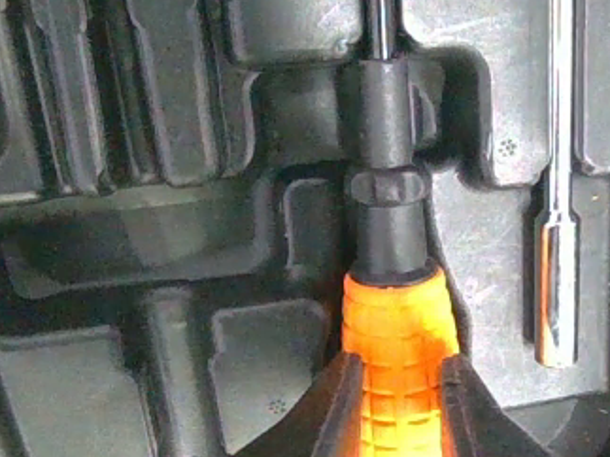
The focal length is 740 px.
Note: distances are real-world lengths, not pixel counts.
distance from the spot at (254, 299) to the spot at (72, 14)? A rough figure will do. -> about 6 cm
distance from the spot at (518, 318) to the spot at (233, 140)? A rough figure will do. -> about 7 cm
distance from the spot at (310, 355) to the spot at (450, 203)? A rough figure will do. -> about 4 cm
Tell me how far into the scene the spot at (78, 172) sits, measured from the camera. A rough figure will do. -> about 13 cm
